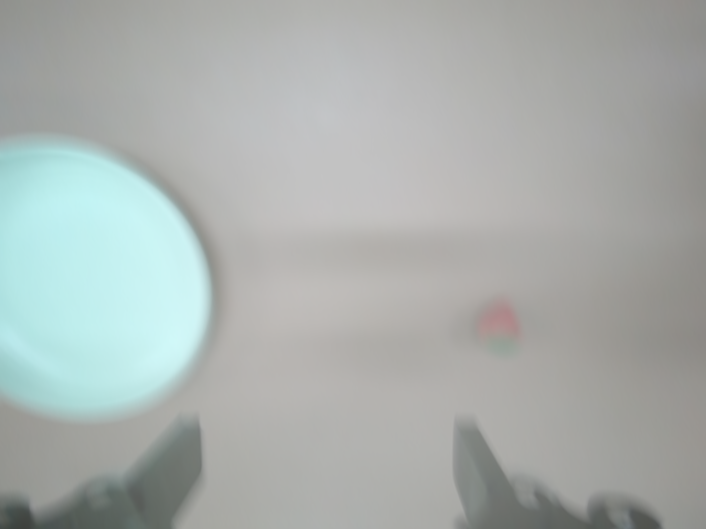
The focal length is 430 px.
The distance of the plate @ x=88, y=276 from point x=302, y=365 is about 6.9 inches.
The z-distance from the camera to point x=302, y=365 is 13.3 inches.
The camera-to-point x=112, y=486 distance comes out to 4.2 inches.
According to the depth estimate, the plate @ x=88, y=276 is 12.5 inches from the camera.
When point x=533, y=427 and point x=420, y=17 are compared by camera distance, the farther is point x=533, y=427.
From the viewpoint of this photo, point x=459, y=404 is 13.7 inches away.
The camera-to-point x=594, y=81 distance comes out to 11.5 inches.
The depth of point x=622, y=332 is 13.1 inches.
